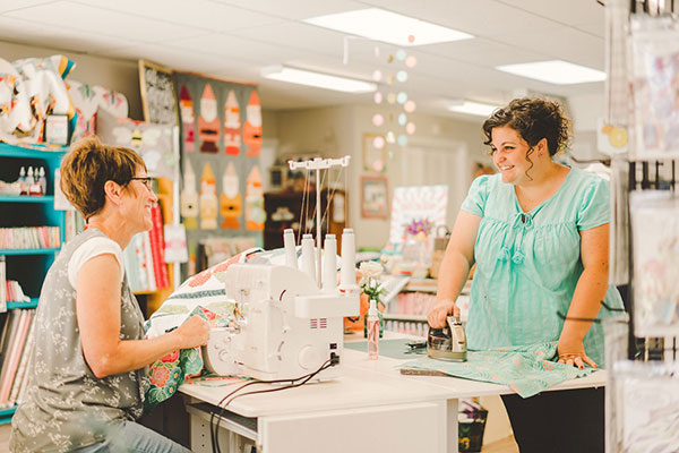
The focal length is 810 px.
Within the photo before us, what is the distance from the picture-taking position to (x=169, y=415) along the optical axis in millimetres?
2562

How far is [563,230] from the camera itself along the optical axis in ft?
7.95

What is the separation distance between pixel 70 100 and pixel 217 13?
112 cm

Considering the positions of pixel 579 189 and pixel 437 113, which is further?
pixel 437 113

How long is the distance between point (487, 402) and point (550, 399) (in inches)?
83.6

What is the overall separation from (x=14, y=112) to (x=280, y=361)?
3309mm

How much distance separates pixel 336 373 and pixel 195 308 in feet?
1.77

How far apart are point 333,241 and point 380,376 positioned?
425 millimetres

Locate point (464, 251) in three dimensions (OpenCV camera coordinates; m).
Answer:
(0.42, 0.09, 2.73)

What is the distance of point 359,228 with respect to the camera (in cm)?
897

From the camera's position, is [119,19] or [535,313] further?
[119,19]

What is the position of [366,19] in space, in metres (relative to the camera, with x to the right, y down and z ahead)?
(0.17, -1.31, 5.15)

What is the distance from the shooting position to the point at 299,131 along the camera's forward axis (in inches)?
360

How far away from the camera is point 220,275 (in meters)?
2.89

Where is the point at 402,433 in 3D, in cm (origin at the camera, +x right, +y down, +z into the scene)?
(16, 54, 211)

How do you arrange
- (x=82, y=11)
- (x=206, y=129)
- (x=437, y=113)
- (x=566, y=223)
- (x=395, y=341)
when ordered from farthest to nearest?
(x=437, y=113) > (x=206, y=129) > (x=82, y=11) > (x=395, y=341) > (x=566, y=223)

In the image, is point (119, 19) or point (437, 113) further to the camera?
point (437, 113)

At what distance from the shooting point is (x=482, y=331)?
260cm

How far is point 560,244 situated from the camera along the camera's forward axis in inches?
95.3

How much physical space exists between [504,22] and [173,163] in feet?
8.45

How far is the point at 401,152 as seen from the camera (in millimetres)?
9555

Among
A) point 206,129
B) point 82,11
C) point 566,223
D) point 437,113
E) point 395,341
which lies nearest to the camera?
point 566,223

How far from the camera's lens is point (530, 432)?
8.07 ft
